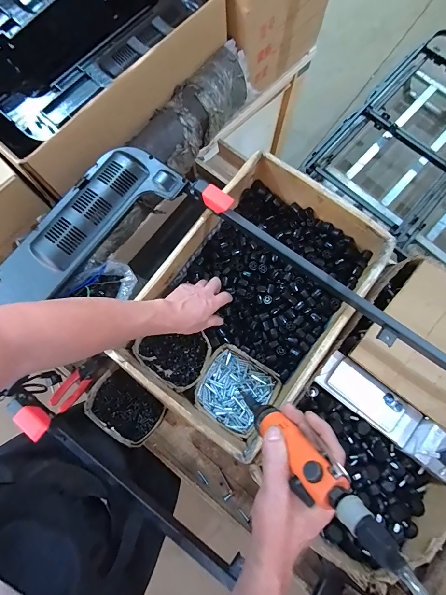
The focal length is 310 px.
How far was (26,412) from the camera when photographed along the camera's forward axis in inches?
18.83

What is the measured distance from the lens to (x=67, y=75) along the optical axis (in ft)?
2.058

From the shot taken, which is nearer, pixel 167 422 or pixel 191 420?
pixel 191 420

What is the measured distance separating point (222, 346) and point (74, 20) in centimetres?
74.7

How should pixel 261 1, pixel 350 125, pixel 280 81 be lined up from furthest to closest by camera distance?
pixel 350 125, pixel 280 81, pixel 261 1

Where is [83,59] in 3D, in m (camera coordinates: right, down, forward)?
(-0.285, -0.487, 0.628)

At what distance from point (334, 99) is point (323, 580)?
1.982 meters

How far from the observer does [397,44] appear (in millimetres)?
1804

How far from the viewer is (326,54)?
162.4cm

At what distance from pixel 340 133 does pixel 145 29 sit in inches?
44.83

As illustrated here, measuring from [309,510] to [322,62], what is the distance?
1983 millimetres

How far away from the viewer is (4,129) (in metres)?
0.644

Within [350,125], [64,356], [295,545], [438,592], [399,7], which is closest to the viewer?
[295,545]

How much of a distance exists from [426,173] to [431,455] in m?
1.586

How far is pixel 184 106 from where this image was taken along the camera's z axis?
2.199ft

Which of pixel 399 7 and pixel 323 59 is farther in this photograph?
pixel 399 7

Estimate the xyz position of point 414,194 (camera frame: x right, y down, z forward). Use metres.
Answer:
(1.016, -0.547, 1.631)

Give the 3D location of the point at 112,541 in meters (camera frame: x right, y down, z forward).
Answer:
(-0.141, 0.311, 0.392)

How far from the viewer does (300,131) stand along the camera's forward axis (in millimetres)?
1685

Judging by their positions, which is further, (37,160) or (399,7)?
(399,7)

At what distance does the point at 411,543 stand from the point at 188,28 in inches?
42.44

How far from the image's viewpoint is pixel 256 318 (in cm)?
71.2

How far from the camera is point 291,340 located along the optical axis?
0.674 metres
